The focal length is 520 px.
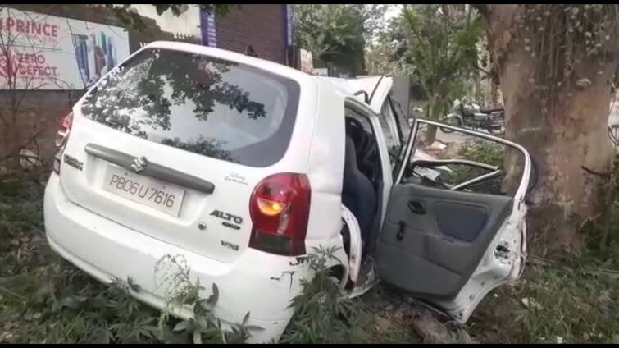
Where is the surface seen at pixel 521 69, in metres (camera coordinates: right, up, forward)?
(1.79, 0.88, 4.38)

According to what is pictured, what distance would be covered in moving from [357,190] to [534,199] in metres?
2.10

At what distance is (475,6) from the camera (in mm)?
4570

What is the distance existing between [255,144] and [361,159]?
1273mm

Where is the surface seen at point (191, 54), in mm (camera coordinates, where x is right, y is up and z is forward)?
(-664, 671, 2914)

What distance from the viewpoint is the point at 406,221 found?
3.22m

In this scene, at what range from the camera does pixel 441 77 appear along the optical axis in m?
12.4

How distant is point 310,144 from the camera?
2469 mm

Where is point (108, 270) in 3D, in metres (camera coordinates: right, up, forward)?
(-0.99, -0.48, 2.56)

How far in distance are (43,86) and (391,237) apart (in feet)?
17.0

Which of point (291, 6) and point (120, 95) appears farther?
point (291, 6)

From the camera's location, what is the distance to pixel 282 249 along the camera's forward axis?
2357 mm

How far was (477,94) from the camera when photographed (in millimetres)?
17422

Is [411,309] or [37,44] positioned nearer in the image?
[411,309]

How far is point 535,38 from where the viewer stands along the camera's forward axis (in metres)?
4.21

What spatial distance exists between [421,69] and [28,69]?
29.6ft

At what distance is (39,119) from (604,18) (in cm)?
615

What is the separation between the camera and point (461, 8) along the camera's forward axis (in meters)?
8.29

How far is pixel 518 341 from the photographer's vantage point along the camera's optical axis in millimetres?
3219

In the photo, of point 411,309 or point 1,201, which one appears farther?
point 1,201

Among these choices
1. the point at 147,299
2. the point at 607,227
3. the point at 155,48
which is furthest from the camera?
the point at 607,227

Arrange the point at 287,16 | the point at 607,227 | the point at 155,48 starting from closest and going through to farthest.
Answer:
the point at 155,48 < the point at 607,227 < the point at 287,16

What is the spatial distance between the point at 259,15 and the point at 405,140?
10.2 m
